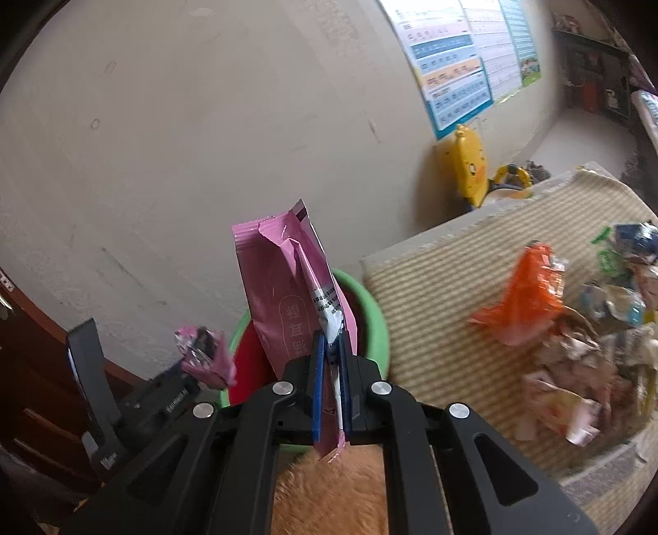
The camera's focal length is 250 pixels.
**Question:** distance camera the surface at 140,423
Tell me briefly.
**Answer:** The surface at 140,423 sits 11.2 cm from the camera.

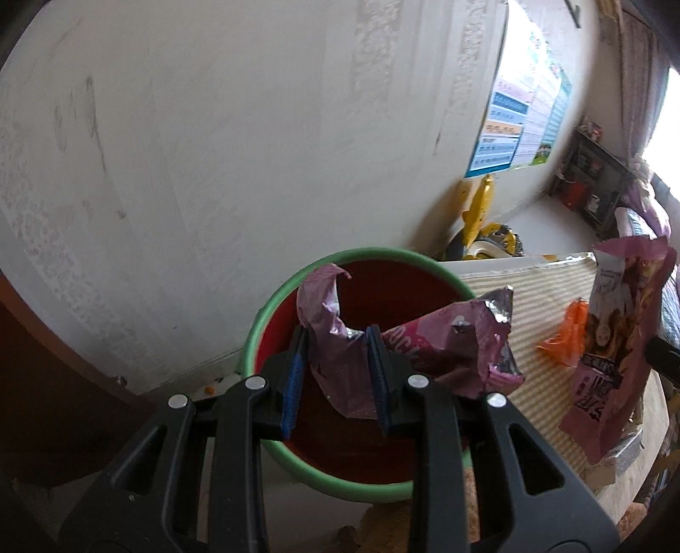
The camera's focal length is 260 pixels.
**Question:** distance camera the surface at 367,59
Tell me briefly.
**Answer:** The surface at 367,59 sits 29.0 cm from the camera.

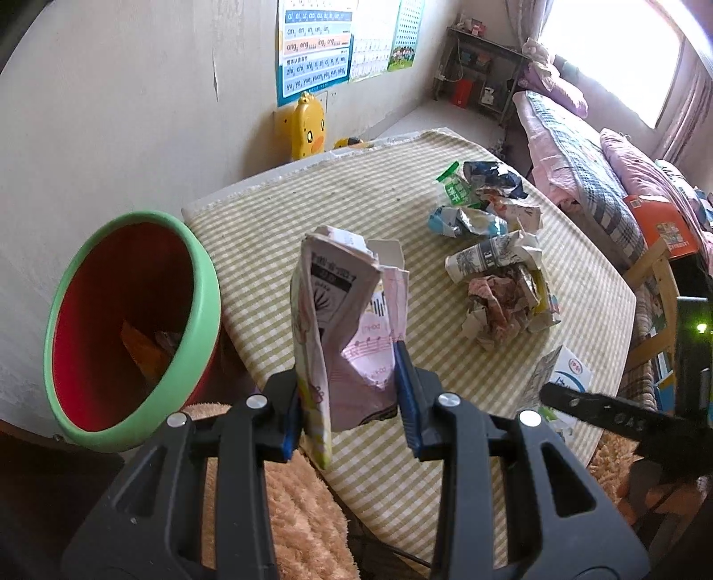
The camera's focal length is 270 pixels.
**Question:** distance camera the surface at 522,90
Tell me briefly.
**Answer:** The surface at 522,90 sits 147.8 cm from the camera.

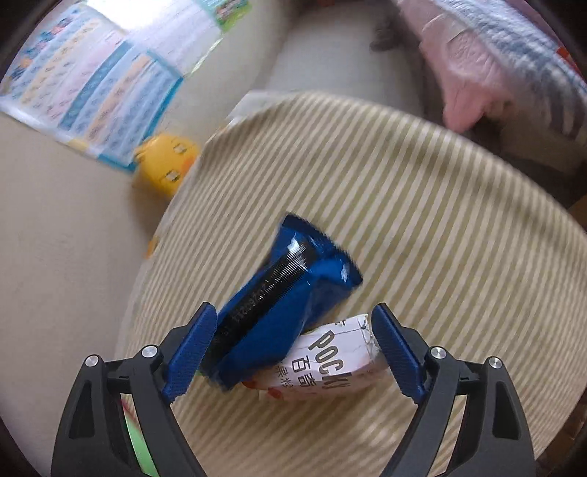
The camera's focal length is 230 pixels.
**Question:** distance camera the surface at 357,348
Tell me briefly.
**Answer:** The surface at 357,348 sits 9.1 cm from the camera.

